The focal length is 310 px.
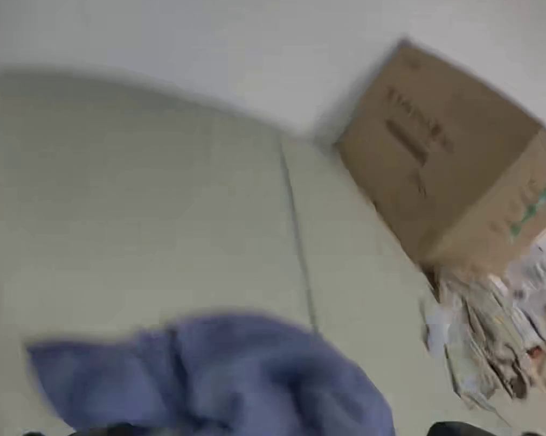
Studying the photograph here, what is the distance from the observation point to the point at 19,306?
0.240 metres

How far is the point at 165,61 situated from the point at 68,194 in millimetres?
587

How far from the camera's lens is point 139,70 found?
0.793 m

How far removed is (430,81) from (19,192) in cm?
102.5

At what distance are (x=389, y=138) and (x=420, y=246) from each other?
37.4 cm

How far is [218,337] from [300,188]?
505mm

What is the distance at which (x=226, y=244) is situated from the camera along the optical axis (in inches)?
18.23

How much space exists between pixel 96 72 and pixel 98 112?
25.3 centimetres

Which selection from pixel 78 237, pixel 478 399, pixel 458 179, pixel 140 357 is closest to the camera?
pixel 140 357

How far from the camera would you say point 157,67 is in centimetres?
80.4

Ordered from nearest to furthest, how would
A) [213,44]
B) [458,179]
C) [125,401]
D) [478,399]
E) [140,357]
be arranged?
[125,401], [140,357], [478,399], [458,179], [213,44]

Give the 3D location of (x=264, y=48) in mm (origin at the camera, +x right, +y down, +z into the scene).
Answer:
(-28, -524, 866)

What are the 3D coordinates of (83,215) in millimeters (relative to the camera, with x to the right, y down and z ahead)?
(-260, -16, 376)

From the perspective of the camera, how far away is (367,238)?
2.400 ft

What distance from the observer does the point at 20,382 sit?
0.610 feet

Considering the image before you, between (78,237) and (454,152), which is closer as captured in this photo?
(78,237)

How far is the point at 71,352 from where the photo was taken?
234 millimetres

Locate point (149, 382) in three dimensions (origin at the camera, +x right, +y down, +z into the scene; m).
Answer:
(-0.118, 0.148, 0.242)

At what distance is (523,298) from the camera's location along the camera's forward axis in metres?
0.743

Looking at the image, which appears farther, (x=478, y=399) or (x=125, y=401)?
(x=478, y=399)

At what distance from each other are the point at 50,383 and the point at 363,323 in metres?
0.447

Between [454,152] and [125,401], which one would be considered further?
[454,152]

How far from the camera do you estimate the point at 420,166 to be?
80.2 cm
